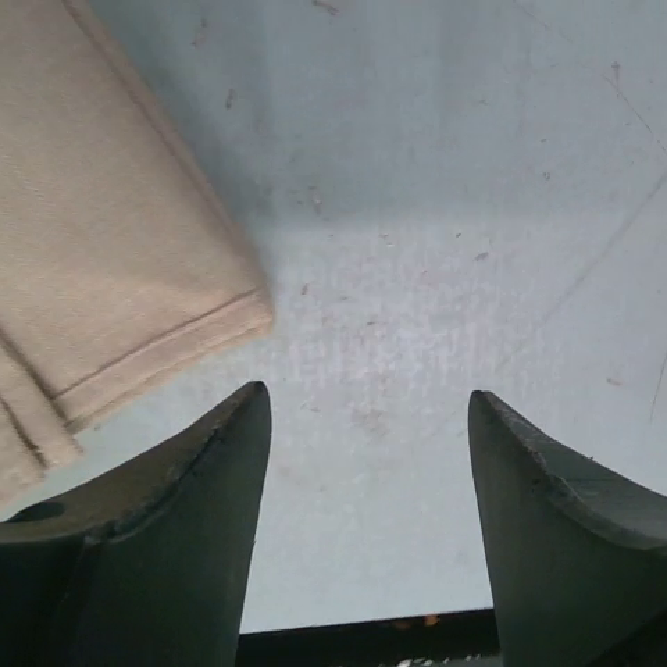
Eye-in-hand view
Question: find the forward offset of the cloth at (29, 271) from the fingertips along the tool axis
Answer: Looking down the gripper's axis, the fingertips are behind the cloth at (29, 271) by 5.5 centimeters.

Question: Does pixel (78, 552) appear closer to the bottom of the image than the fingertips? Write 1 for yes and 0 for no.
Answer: 1.

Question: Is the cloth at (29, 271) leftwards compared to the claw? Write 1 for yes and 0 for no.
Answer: 1

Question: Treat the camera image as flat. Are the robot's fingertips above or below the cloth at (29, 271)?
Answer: In the camera image, the robot's fingertips are below the cloth at (29, 271).

